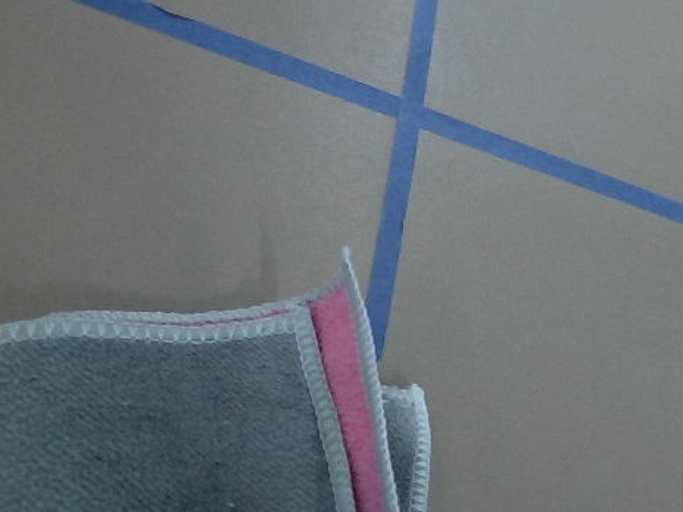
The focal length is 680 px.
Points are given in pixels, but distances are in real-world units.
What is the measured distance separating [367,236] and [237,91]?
0.070 m

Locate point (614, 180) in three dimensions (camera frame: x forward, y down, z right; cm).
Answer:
(30.4, -3.4, 12.1)

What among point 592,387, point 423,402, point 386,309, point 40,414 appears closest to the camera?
point 40,414

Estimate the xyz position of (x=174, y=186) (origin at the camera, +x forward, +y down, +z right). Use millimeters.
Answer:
(233, -24, -57)

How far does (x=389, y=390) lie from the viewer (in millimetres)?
224

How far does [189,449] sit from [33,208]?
9.2cm

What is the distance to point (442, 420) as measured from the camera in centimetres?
24.1

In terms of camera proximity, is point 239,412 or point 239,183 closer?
point 239,412

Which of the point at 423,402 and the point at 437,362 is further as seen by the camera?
the point at 437,362

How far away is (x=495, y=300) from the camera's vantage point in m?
0.265

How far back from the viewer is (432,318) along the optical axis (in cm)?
25.3

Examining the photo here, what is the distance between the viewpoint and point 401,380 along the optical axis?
24.1cm

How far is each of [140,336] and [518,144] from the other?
17.7 centimetres

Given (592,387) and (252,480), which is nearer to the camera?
(252,480)

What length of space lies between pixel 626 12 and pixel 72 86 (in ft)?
0.846

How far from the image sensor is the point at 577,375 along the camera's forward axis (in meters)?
0.269

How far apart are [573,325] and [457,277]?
0.055 meters

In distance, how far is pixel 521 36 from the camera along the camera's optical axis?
30.7 centimetres

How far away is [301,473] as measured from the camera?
190 mm

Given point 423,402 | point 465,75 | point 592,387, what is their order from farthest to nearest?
1. point 465,75
2. point 592,387
3. point 423,402

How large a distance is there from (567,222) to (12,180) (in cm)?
21.1

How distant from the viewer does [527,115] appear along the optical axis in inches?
11.68

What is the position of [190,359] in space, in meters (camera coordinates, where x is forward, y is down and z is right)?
(0.197, 0.030, -0.044)
